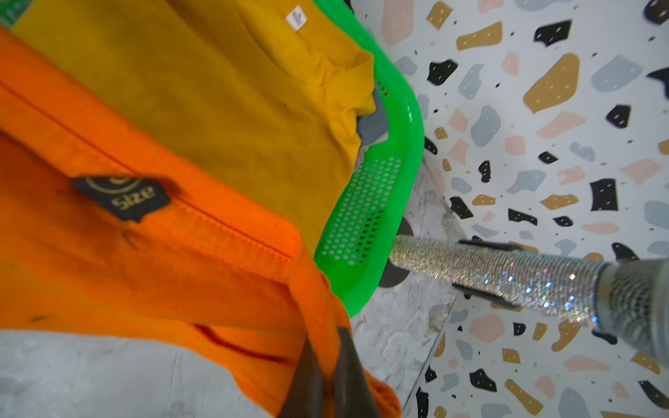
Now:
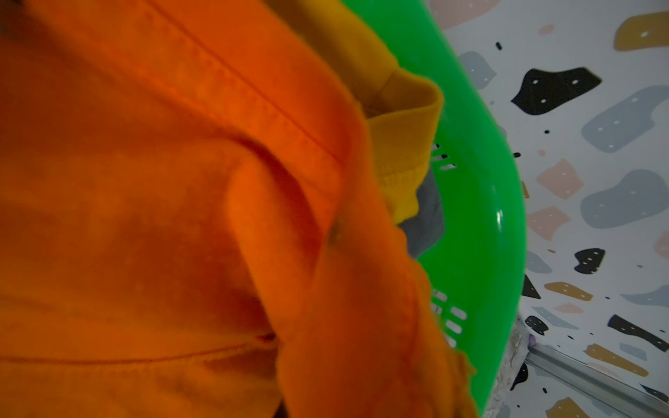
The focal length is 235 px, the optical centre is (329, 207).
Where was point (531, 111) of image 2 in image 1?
[436, 83]
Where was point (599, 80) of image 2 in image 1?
[457, 64]
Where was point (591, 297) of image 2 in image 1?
[494, 199]
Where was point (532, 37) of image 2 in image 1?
[428, 47]
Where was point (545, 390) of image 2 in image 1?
hidden
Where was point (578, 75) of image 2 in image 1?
[449, 62]
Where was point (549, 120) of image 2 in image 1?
[444, 87]
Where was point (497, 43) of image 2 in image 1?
[414, 51]
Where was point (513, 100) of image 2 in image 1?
[428, 79]
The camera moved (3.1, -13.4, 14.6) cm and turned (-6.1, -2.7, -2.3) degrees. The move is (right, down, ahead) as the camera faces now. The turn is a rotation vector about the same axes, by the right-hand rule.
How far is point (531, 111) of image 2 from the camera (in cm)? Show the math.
Match in image 1: (436, 83)
Lens distortion: small, but non-square pixels can throw off triangulation
Estimated depth ≈ 17.5 cm
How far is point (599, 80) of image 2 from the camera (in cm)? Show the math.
Match in image 1: (457, 64)
Lens distortion: small, but non-square pixels can throw off triangulation
Estimated depth ≈ 14.2 cm
